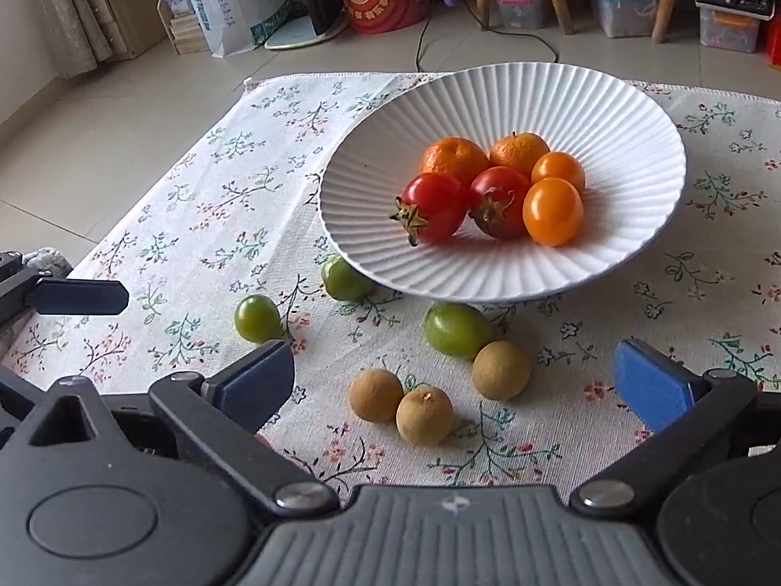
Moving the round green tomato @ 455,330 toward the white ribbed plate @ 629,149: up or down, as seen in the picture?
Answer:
up
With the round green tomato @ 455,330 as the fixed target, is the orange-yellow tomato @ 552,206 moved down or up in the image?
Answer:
down
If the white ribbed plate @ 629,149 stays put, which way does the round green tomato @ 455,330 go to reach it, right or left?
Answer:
right
